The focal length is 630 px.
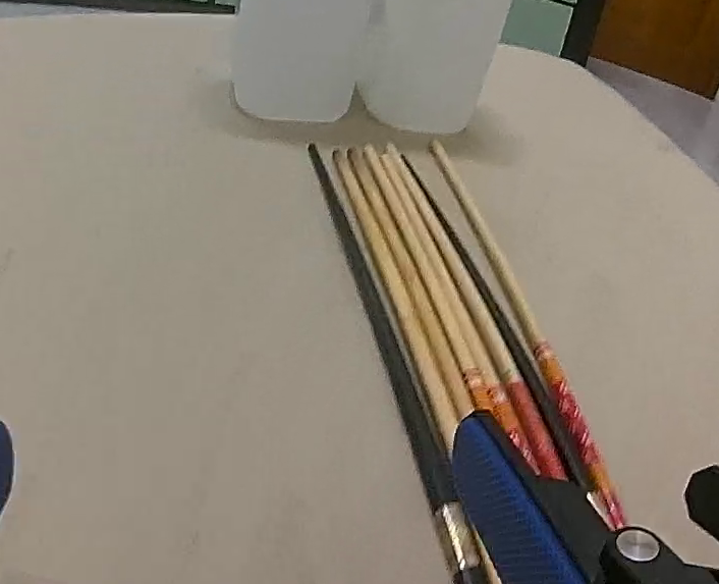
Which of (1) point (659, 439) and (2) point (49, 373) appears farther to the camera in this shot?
(1) point (659, 439)

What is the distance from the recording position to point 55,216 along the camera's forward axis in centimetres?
23.5

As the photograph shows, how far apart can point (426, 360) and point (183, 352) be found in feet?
0.276

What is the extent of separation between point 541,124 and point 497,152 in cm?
7.0

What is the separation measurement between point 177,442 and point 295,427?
0.037 metres

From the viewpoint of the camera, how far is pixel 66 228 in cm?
23.1

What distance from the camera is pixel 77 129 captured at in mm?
284

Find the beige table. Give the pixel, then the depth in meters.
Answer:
(80, 318), 0.201 meters

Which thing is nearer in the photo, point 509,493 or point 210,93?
point 509,493

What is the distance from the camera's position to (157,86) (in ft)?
1.091

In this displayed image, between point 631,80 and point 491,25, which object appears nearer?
point 491,25

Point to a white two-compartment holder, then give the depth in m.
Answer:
(366, 12), 0.293 m

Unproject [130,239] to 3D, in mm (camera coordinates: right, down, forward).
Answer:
(-90, -21, 236)

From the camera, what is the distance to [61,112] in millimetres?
294

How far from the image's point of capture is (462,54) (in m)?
0.319

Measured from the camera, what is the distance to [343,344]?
0.222 m

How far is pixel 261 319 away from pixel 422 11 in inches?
7.23

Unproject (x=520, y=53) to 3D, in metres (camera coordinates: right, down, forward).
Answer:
(0.149, -0.204, 0.511)

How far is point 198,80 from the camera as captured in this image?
13.64 inches
